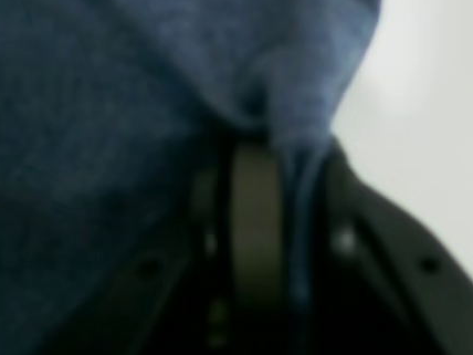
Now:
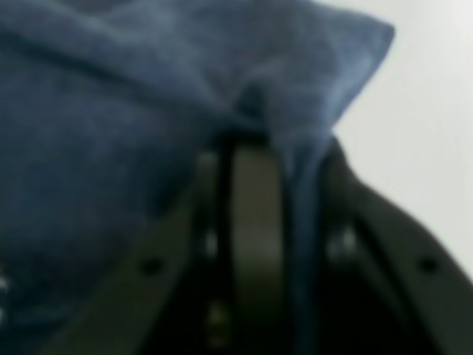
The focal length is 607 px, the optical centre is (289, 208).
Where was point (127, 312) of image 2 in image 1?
on the gripper
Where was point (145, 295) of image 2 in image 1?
on the gripper
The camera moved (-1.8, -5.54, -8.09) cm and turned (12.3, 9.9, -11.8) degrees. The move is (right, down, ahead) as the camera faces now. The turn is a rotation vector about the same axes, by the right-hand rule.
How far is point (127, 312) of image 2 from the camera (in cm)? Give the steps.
Same point in image 1: it moves with the camera, so can't triangulate
Depth by eye ≈ 7.5 cm
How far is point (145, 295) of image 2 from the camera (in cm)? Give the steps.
Same point in image 1: it moves with the camera, so can't triangulate
Depth by eye ≈ 7.8 cm
